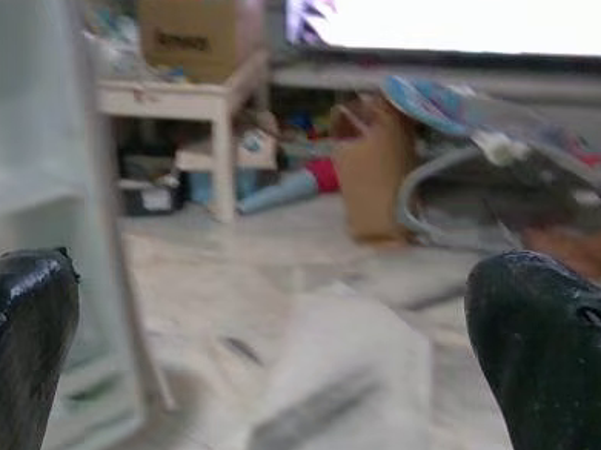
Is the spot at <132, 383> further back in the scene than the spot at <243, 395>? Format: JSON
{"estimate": false}
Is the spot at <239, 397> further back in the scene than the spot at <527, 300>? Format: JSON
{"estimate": true}
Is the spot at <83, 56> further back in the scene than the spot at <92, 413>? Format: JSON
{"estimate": false}
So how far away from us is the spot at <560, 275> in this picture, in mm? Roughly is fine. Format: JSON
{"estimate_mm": 91}
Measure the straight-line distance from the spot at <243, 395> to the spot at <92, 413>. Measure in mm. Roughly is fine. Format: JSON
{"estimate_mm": 507}
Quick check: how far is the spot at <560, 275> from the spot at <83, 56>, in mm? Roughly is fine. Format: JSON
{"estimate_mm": 557}
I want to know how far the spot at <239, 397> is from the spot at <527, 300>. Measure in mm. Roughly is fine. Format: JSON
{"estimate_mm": 1183}
